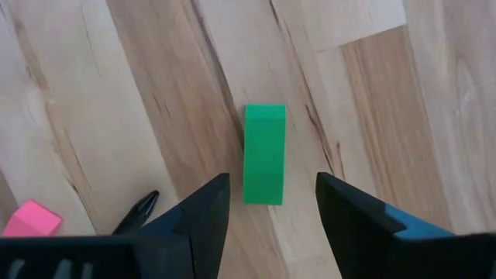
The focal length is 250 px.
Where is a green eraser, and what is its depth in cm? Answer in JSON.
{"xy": [266, 115], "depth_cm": 11.7}
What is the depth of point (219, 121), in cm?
12.6
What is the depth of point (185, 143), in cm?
12.8
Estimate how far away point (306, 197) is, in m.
0.130
